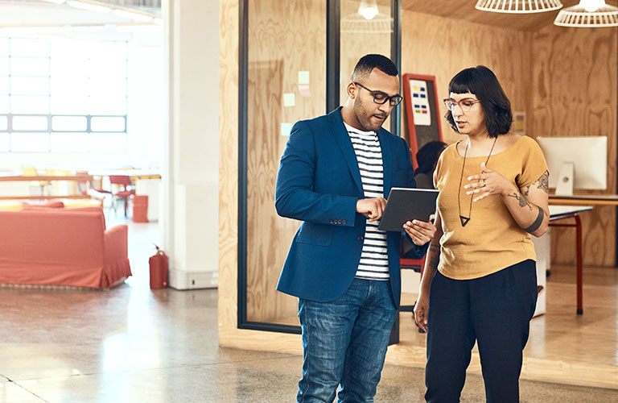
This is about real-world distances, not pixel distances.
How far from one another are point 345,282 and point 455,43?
20.5 ft

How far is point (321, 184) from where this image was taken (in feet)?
9.59

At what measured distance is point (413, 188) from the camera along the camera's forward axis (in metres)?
3.13

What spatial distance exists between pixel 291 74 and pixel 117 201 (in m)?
13.2

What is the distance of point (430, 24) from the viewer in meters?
8.34

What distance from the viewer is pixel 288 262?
2971mm

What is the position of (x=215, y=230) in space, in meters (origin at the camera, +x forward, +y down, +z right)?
(8.27, 0.29, -0.91)

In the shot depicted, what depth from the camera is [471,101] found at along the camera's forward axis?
9.34ft

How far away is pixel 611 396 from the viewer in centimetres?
468

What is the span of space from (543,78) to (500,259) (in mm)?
7647

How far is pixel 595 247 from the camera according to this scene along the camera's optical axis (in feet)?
32.0

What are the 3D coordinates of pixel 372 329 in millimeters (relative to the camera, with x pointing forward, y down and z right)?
(2982, 447, 221)

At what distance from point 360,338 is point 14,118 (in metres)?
20.1

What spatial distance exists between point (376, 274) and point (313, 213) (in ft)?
1.04

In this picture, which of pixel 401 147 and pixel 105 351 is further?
pixel 105 351

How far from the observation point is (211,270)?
8.23m

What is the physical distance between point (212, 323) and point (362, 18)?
261 cm

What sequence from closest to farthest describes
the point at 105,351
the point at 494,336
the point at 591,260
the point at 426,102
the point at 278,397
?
the point at 494,336 → the point at 278,397 → the point at 105,351 → the point at 426,102 → the point at 591,260

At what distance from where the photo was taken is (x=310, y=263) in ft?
9.52

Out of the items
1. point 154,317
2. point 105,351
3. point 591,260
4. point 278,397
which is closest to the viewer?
point 278,397

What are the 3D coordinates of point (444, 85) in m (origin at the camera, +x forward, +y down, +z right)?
(8.45, -1.15, 1.35)

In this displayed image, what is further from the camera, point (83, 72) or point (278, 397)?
point (83, 72)
